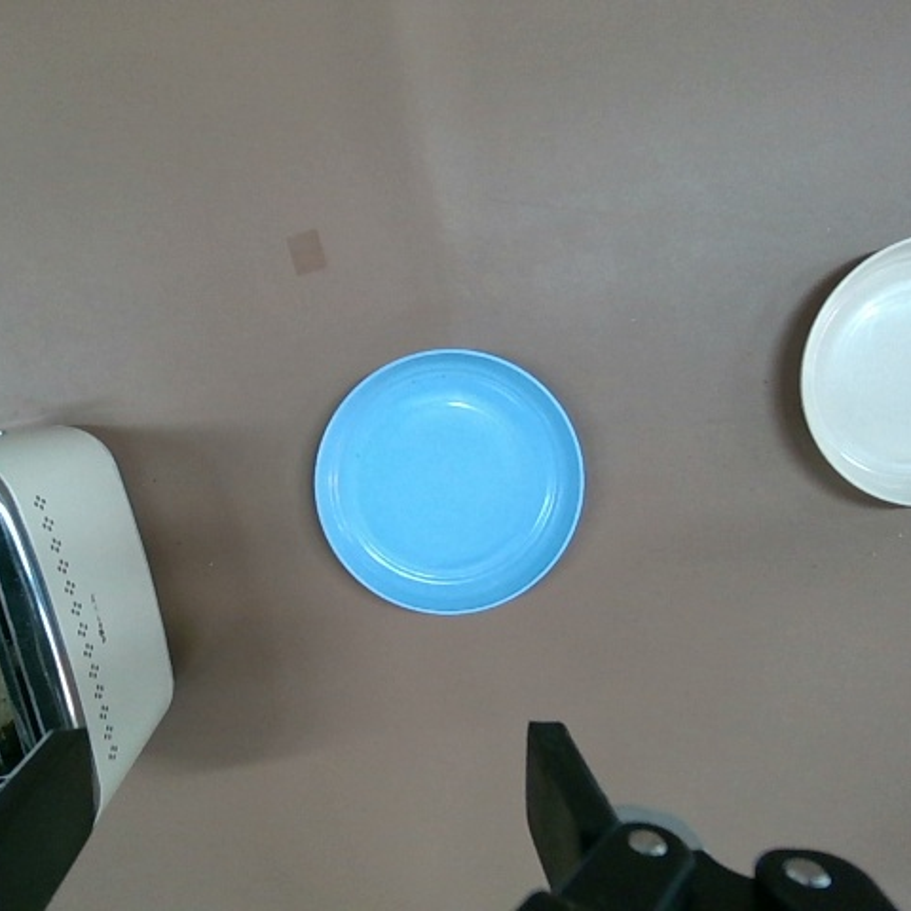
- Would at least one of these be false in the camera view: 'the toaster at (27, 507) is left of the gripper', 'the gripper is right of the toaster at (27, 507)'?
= no
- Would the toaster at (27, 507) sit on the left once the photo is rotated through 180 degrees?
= no
